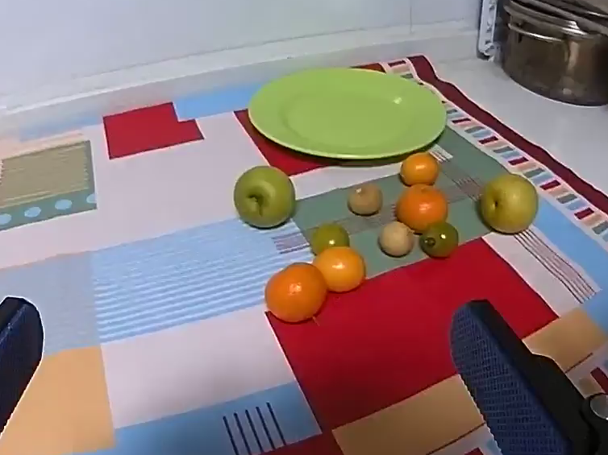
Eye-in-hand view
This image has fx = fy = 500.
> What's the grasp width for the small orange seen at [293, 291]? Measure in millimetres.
40 mm.
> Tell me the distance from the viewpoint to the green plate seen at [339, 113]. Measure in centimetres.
55.7 cm.
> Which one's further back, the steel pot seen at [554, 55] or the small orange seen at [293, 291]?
The steel pot.
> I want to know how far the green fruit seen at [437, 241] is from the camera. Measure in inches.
13.6 in.
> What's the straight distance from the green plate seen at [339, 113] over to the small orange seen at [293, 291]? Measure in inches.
11.8 in.
